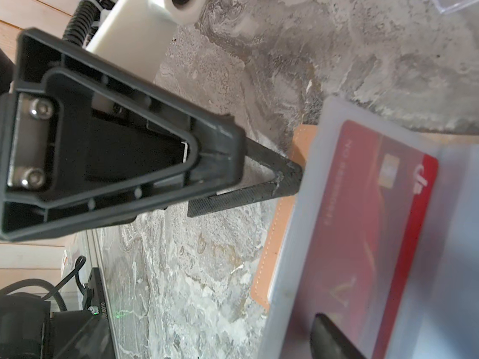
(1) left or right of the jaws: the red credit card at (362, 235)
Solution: Right.
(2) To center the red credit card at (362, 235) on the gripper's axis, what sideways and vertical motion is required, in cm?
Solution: 5.4 centimetres right, 2.2 centimetres up.
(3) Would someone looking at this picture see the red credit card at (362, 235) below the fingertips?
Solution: No.
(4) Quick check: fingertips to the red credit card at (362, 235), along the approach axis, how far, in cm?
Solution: 1.9 centimetres.
